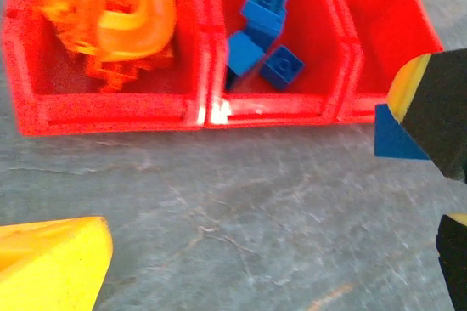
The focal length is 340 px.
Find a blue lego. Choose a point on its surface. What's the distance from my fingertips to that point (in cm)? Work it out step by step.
Where the fingertips would meet: at (271, 232), depth ≈ 9.4 cm
Blue lego: at (280, 70), depth ≈ 31.8 cm
Forward = object depth − fingertip depth = 31.8 − 9.4 = 22.4 cm
Right of the fingertips ≈ 1.1 cm
Down from the fingertips ≈ -7.1 cm
Straight-line distance = √(forward² + right² + down²) = √(22.4² + 1.1² + (-7.1)²) = 23.5 cm
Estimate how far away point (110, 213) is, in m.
0.237
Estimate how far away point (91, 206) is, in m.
0.234
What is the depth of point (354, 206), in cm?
31.5
